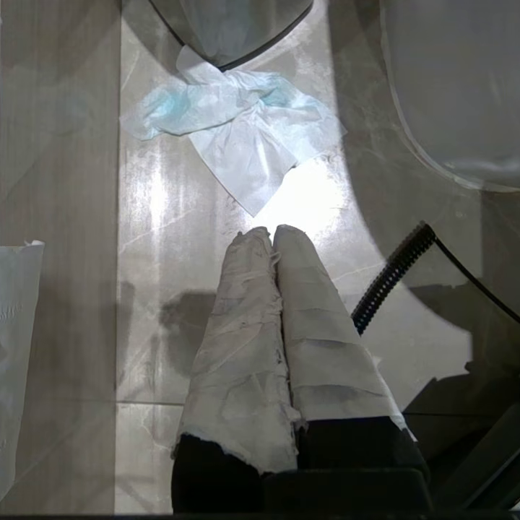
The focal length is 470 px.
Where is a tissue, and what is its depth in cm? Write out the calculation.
Position in the image: (258, 127)
Edges: (206, 164), (268, 72)
Apparent size = √((268 − 206)² + (164 − 72)²) = 111 px
Real size ≈ 14.0 cm
Distance from the camera = focal length × real size / apparent size = 470 × 14.0 / 111 = 59.3 cm
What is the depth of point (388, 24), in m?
0.569
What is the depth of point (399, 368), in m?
0.603
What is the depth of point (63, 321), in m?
0.452
